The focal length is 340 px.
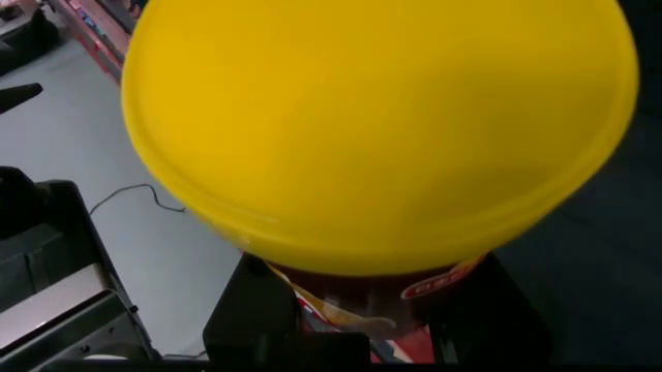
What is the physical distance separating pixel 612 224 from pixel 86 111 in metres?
2.239

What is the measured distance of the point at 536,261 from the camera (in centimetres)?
22.9

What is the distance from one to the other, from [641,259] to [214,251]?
1243 millimetres

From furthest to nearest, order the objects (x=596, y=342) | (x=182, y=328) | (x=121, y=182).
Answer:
(x=121, y=182) → (x=182, y=328) → (x=596, y=342)

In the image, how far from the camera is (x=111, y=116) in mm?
1780

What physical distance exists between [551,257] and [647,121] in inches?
7.17

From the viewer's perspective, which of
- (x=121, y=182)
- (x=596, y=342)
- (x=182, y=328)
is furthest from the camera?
(x=121, y=182)

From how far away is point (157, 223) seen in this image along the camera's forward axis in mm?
1392

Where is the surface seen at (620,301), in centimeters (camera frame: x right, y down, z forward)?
(18.1, 7.2, 21.1)

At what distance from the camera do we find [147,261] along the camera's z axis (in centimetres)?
130.7

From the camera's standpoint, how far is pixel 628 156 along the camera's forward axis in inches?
10.93

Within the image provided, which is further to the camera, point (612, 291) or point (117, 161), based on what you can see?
point (117, 161)

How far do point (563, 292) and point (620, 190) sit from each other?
0.107 m

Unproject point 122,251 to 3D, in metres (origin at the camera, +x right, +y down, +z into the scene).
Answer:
(-0.822, 0.262, 1.350)

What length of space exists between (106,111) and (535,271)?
2114 mm

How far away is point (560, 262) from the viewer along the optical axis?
0.746ft

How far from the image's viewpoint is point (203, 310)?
45.88 inches

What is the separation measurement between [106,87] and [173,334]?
1506 millimetres

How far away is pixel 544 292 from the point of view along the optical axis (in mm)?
217

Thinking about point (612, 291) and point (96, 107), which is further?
point (96, 107)

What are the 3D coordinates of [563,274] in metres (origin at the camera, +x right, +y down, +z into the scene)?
(0.154, 0.058, 0.222)

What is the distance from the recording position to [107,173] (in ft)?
5.165

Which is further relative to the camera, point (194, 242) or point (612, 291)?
point (194, 242)
